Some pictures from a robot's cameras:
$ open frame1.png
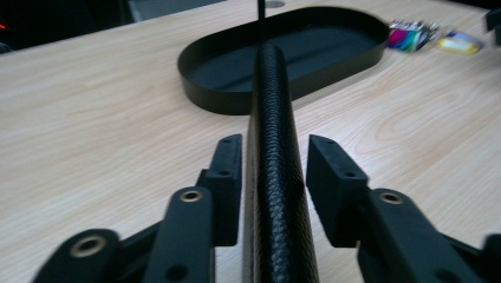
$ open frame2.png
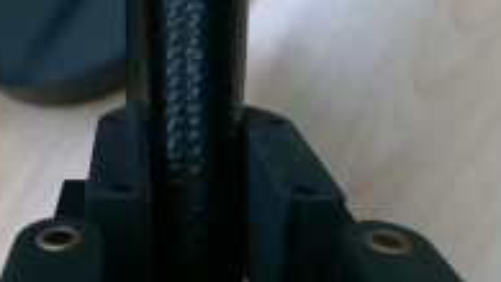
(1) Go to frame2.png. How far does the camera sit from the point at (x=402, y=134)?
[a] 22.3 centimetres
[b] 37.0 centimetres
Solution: a
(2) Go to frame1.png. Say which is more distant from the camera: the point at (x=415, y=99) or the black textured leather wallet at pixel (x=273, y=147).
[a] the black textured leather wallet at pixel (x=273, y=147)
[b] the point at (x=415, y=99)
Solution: b
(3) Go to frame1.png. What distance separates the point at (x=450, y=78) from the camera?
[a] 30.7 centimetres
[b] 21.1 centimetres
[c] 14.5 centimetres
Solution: a
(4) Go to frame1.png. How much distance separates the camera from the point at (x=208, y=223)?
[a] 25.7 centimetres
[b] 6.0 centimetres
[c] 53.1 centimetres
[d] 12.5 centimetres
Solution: b
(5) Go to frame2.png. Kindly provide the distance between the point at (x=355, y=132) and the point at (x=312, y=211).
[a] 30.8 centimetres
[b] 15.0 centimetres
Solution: b
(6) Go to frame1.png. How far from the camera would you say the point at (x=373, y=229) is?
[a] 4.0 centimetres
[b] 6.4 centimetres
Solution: b
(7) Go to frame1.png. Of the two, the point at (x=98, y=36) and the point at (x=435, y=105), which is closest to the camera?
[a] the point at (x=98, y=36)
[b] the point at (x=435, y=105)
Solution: b
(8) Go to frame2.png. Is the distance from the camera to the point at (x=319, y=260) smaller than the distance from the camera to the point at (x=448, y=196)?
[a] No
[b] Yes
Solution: b
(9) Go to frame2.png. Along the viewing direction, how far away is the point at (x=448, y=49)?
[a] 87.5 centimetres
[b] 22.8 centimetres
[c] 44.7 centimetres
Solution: b
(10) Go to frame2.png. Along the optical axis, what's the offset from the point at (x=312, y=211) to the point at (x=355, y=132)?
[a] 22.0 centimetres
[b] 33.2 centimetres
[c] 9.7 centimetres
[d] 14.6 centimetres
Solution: d
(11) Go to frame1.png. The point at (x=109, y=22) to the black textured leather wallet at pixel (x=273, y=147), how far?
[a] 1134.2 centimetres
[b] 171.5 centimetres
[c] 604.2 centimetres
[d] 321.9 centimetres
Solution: b
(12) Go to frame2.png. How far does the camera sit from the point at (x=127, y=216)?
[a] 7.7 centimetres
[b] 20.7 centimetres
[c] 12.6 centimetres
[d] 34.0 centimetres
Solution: a
